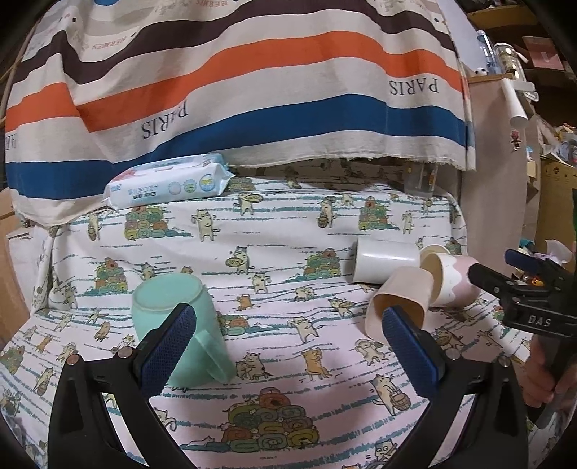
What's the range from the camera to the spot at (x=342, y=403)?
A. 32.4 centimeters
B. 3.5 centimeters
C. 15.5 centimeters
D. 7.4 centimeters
C

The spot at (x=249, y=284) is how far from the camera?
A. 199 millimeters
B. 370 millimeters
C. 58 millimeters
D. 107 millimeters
B

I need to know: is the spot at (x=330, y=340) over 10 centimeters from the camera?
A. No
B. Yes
B

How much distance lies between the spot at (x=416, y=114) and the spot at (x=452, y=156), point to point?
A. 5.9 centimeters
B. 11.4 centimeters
B

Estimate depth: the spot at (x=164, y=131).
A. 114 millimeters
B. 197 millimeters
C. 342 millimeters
C

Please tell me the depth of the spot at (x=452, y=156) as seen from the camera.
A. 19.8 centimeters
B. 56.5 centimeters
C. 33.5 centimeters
C

